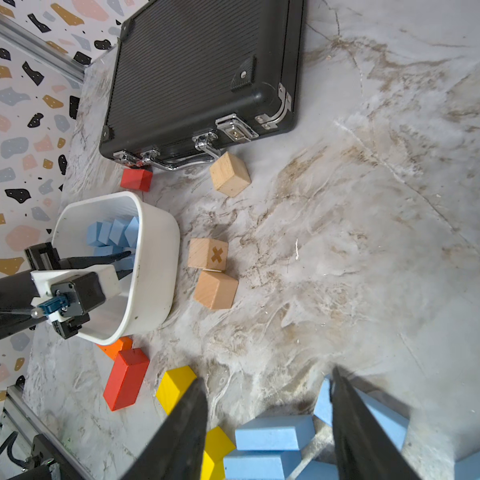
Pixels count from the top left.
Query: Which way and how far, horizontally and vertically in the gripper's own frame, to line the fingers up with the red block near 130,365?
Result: Left 171 mm, down 187 mm.
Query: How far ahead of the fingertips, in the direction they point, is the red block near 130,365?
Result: 163 mm.
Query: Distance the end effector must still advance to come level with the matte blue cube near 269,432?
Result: 62 mm.
